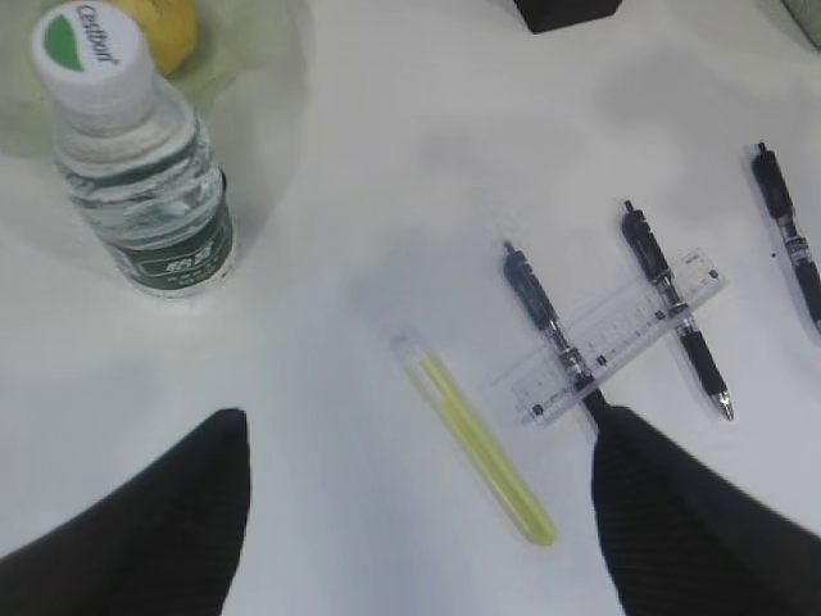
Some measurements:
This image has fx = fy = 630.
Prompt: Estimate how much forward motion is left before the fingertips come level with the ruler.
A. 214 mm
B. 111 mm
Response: A

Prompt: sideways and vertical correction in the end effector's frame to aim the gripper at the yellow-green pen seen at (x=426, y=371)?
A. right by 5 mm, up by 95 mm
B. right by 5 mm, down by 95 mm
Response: B

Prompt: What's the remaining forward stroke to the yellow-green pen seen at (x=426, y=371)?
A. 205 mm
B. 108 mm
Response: A

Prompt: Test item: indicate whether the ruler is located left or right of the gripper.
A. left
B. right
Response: B

